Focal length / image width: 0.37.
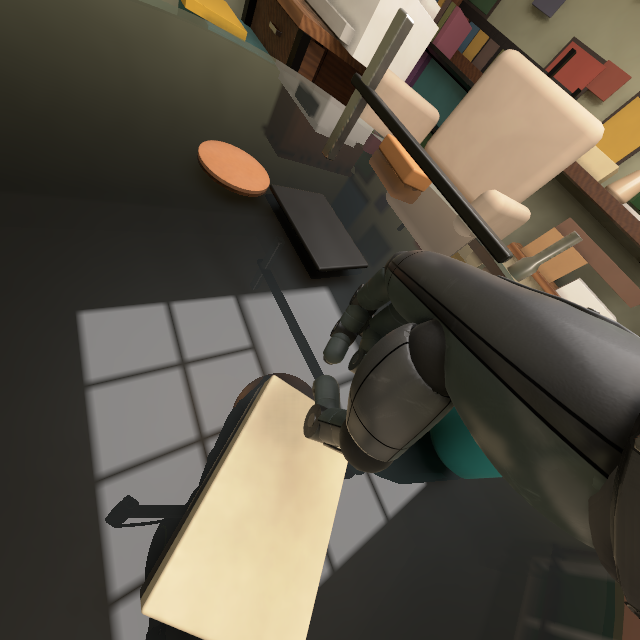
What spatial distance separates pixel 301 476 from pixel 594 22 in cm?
365.4

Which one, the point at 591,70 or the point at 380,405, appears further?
the point at 591,70

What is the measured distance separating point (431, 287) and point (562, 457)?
2.36 inches

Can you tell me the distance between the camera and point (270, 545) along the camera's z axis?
15.6 cm

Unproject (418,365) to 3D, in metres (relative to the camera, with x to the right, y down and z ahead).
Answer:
(0.032, 0.015, 0.084)

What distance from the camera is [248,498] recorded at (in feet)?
0.532

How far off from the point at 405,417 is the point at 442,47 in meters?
3.284

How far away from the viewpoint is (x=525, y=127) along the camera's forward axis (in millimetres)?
1448

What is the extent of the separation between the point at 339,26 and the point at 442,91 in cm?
109.0

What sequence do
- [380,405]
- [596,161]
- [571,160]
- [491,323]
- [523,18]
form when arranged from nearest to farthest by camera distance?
[491,323], [380,405], [571,160], [596,161], [523,18]

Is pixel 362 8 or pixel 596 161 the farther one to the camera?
pixel 596 161

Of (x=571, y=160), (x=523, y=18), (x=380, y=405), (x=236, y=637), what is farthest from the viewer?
(x=523, y=18)

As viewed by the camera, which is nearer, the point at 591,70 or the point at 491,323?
the point at 491,323

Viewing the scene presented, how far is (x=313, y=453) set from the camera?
0.198m

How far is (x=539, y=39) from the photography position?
2.185m

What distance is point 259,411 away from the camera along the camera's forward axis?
19.3 centimetres

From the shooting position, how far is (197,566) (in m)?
0.135

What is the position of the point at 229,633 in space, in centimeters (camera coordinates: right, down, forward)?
(-4.6, 15.8, 12.9)

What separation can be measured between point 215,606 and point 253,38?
265.6 cm

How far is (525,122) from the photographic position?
144.4 cm

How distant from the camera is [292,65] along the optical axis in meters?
1.568

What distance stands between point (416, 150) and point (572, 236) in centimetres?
20.7

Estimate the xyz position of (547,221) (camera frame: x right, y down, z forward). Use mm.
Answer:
(2057, -891, 2319)
